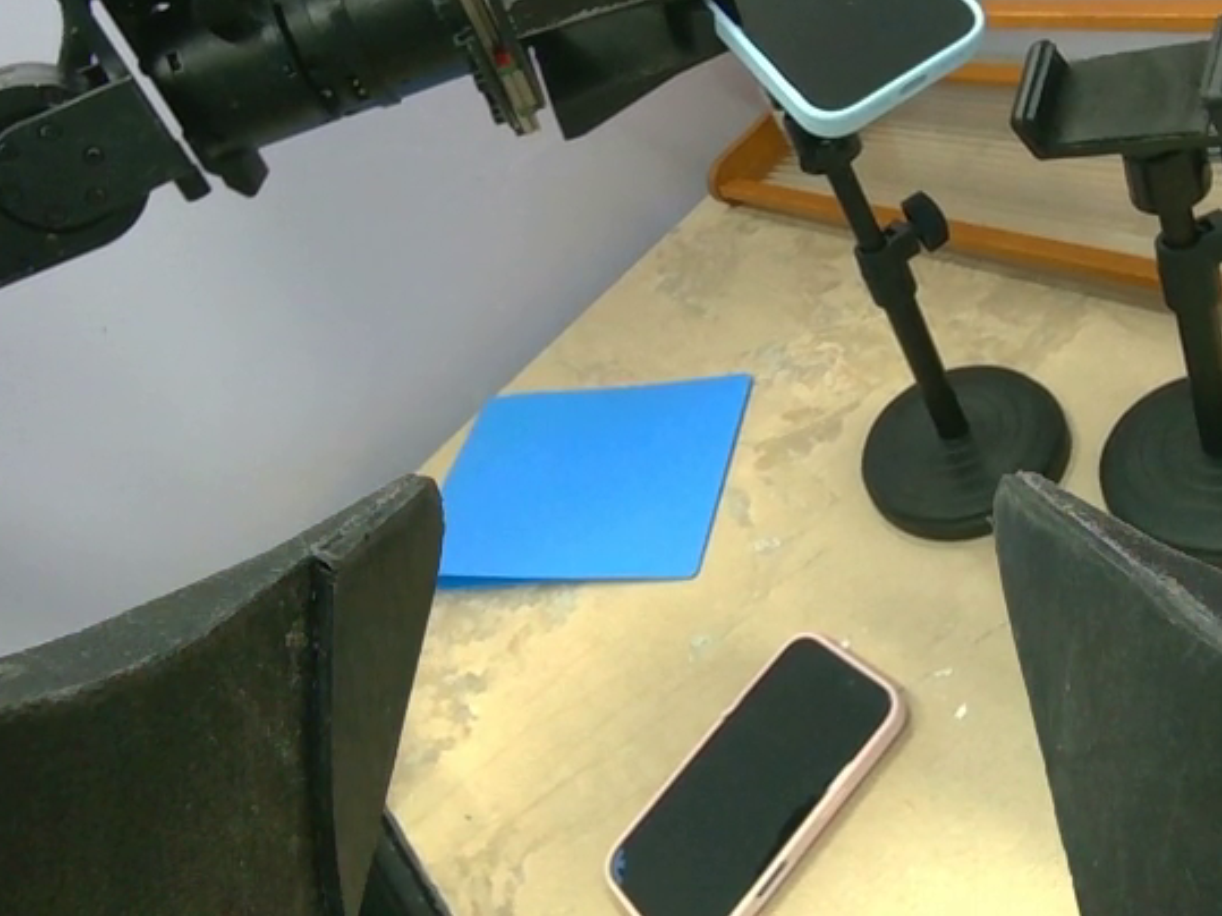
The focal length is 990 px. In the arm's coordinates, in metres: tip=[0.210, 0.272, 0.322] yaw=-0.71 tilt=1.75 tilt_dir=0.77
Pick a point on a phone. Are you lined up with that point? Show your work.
Phone: at (706, 853)
Going straight down, the gripper lands: below the picture
Offset right in the picture ≈ -0.150 m
Offset up in the picture ≈ 0.096 m
Picture right, in the arm's axes = (cos(yaw), sin(yaw)) = (cos(-0.71), sin(-0.71)) = (0.758, -0.652)
Picture up, in the arm's axes = (-sin(yaw), cos(yaw)) = (0.652, 0.758)
Move = offset right × picture right + offset up × picture up = -0.150 × (0.758, -0.652) + 0.096 × (0.652, 0.758) = (-0.051, 0.171) m
Target = tip + move = (0.210, 0.272) + (-0.051, 0.171) = (0.159, 0.443) m
Distance to move = √((-0.051)² + 0.171²) = 0.178 m
Lined up (within 0.02 m)? 0.178 ≥ 0.02, so no
